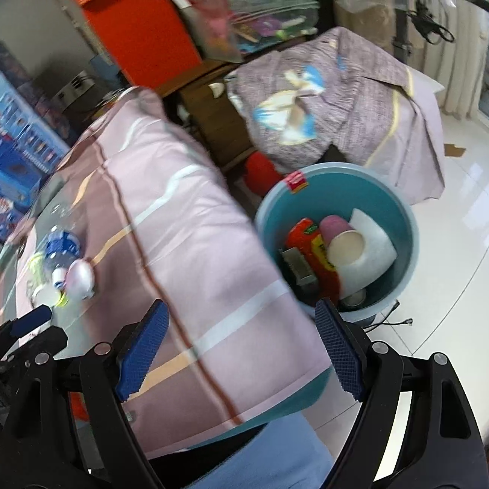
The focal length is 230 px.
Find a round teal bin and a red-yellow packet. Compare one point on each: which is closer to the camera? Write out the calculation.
Round teal bin: pixel (338, 189), depth ≈ 36.1 cm
Red-yellow packet: pixel (305, 236), depth ≈ 42.0 cm
Comparison: 36.1 < 42.0
Answer: round teal bin
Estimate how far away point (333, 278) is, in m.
0.390
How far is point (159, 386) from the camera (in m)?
0.201
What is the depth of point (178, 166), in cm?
30.2
